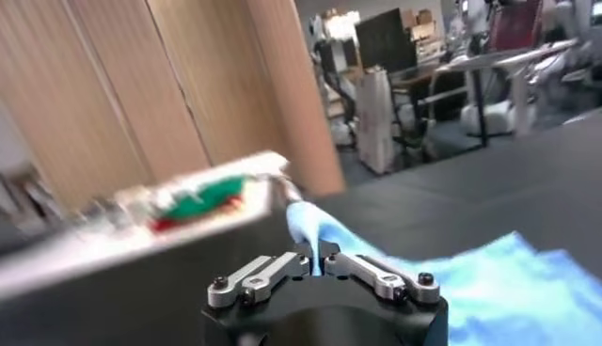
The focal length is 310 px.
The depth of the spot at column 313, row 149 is 1.7 meters.
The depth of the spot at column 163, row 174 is 1.9 meters.
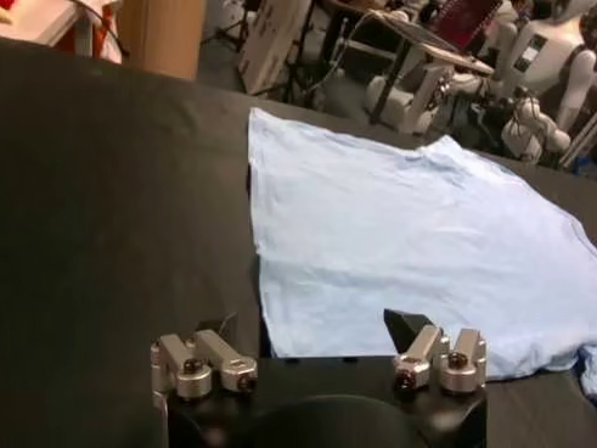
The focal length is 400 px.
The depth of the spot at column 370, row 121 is 2.7 meters.
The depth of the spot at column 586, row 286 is 0.5 meters.
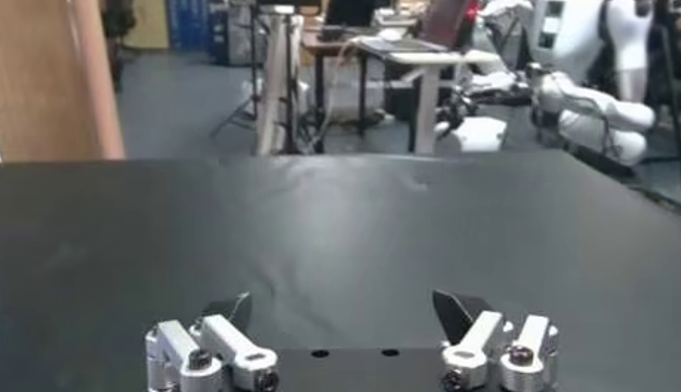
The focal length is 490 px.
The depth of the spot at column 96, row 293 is 0.4 meters.
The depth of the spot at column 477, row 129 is 2.9 meters.
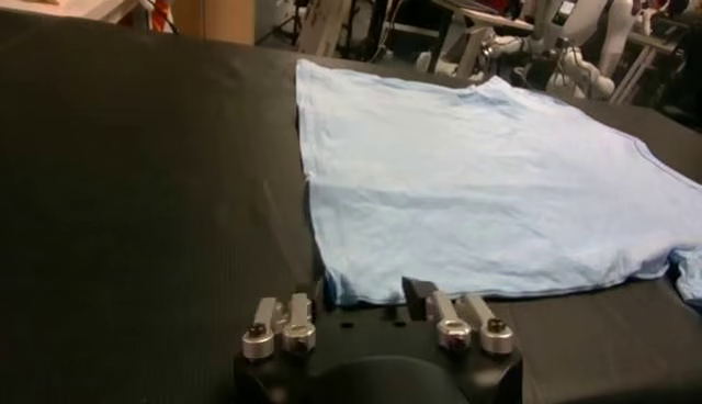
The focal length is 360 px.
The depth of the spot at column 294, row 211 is 0.3 meters.
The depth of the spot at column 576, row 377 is 0.2 meters.
